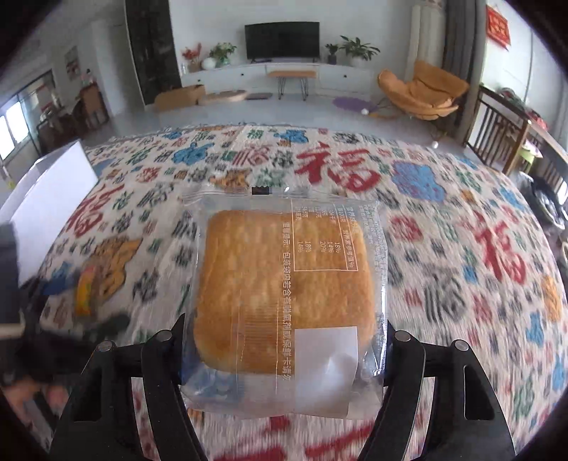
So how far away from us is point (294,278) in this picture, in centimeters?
Its depth is about 8.1 cm.
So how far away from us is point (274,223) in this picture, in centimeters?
Its depth is about 9.6 cm.
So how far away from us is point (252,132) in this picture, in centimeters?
Its depth is about 35.3 cm.
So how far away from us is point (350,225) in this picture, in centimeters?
Its depth is about 9.6 cm.
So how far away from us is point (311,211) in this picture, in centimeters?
Its depth is about 9.9 cm.
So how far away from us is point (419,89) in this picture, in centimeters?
Its depth is about 131.1 cm.
